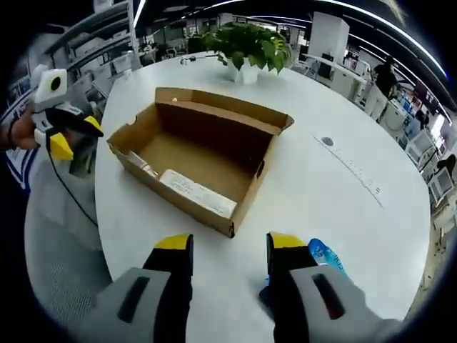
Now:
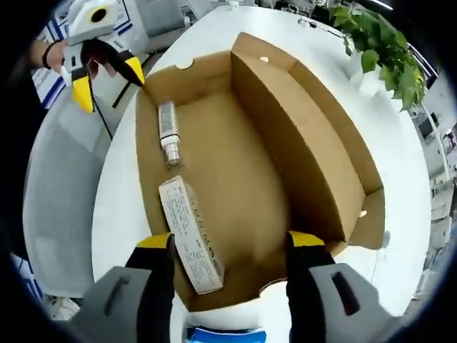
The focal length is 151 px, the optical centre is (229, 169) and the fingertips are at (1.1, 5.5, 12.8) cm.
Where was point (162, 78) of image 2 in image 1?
[120, 135]
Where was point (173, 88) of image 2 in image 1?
[130, 140]
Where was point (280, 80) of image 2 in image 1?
[190, 105]
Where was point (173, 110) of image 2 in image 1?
[136, 155]
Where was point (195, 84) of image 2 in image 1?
[142, 133]
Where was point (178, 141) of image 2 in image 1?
[152, 167]
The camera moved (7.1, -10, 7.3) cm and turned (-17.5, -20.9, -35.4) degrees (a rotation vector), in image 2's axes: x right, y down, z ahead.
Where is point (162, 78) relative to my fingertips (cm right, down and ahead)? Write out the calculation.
In image 1: (120, 135)
Lens distortion: too large to triangulate
Estimated depth ≈ 18.0 cm
Right of the camera ≈ -10.0 cm
Down from the camera ≈ -13.6 cm
From the fingertips = (right, down, depth) - fingertips = (-10.0, -13.6, 18.0) - (1.1, 5.5, 12.8) = (-11.1, -19.1, 5.2) cm
If I closed now, would that point be between the fingertips? no
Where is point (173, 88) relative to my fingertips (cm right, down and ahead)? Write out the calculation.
In image 1: (130, 140)
Lens distortion: too large to triangulate
Estimated depth ≈ 20.5 cm
Right of the camera ≈ -8.8 cm
Down from the camera ≈ -13.0 cm
From the fingertips = (right, down, depth) - fingertips = (-8.8, -13.0, 20.5) - (1.1, 5.5, 12.8) = (-9.9, -18.5, 7.7) cm
If I closed now, would that point be between the fingertips? no
